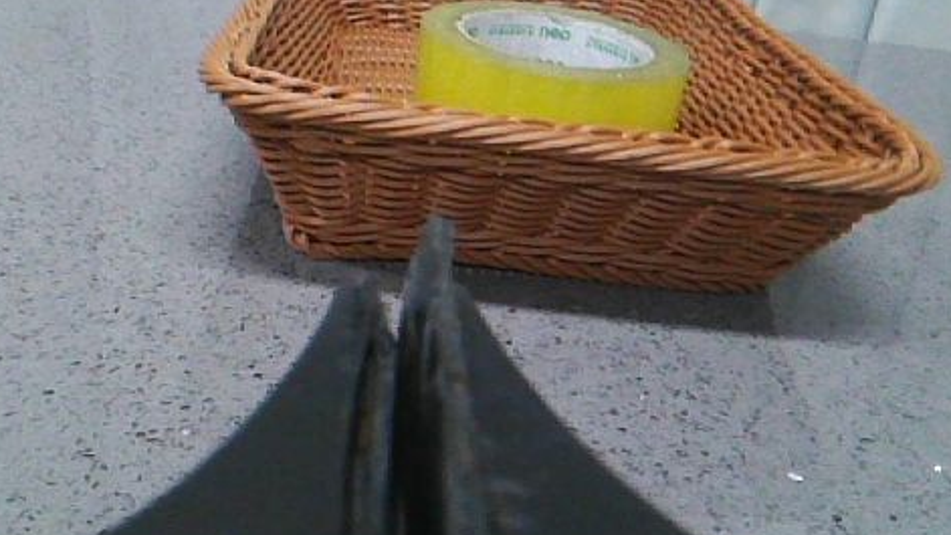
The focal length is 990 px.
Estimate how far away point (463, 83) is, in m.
0.374
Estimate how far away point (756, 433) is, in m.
0.281
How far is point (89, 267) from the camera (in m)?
0.319
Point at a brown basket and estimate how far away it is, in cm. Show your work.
Position in the image: (572, 204)
Edges: (202, 77), (926, 141)
Size in the image = √((926 - 202)² + (141 - 77)²) = 727 px
True size ≈ 23.8 cm
Depth = focal length × true size / size in the image = 990 × 23.8 / 727 = 32.4 cm
